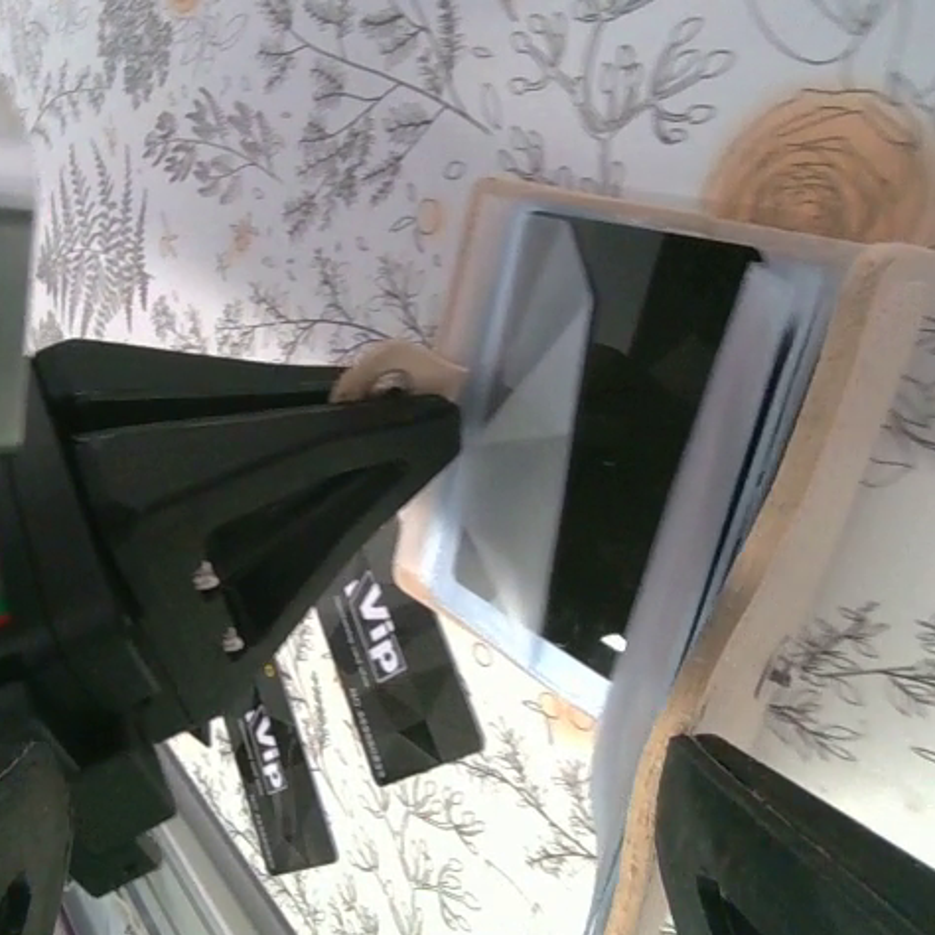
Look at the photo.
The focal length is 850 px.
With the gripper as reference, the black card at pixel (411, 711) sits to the right.
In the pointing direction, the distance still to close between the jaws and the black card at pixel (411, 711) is 4.5in.
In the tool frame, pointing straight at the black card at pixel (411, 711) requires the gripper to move down.
